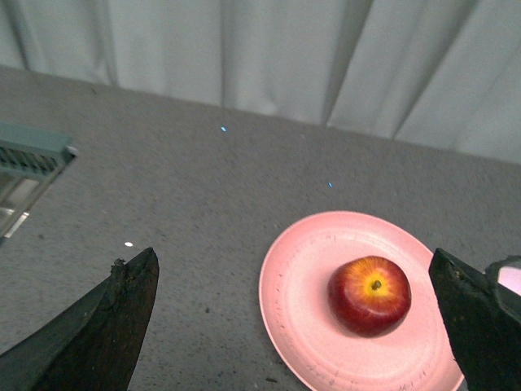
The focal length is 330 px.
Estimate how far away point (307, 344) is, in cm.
33.2
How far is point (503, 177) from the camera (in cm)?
55.9
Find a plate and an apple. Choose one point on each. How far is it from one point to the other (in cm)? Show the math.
Plate: pixel (411, 358), depth: about 33.2 cm
Apple: pixel (369, 288), depth: about 30.5 cm
Offset in the image plane: about 9.6 cm
Depth offset = 33.2 - 30.5 = 2.7 cm
Straight-line distance = sqrt(offset in the image plane^2 + depth offset^2) = sqrt(9.6^2 + 2.7^2) = 10.0 cm
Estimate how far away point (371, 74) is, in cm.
51.2
